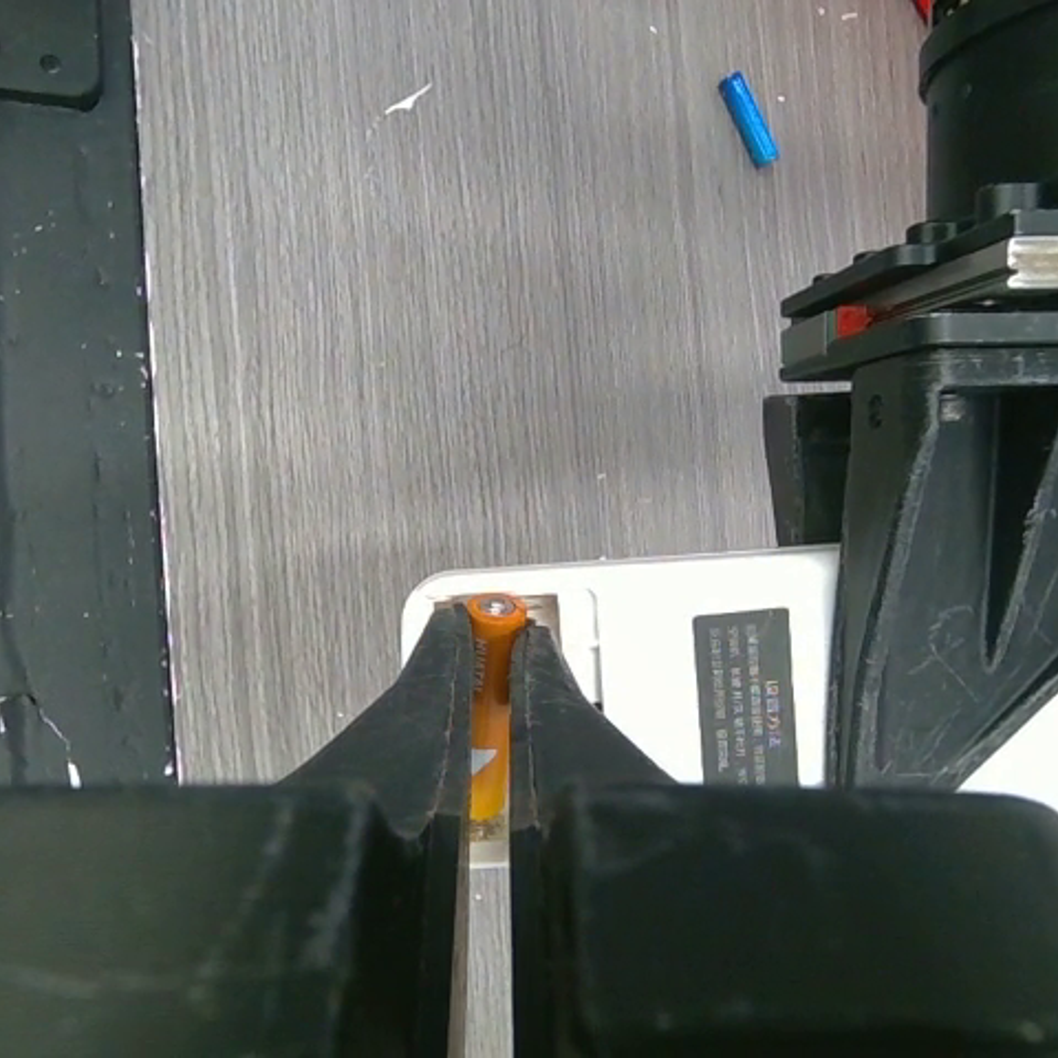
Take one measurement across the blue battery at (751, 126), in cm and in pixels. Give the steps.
Actual span ≈ 4.4 cm
Edge pixels: (728, 76), (770, 166)
Span in the image = √((770 − 728)² + (166 − 76)²) = 99 px
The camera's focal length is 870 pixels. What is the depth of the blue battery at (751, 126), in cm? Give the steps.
Distance = focal length × actual span ÷ span in the image = 870 × 4.4 ÷ 99 = 38.7 cm
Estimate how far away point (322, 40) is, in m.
0.326
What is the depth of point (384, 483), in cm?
33.0
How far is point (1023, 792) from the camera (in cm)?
15.1
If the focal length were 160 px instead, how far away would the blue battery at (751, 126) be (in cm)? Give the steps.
Distance = focal length × actual span ÷ span in the image = 160 × 4.4 ÷ 99 = 7.1 cm
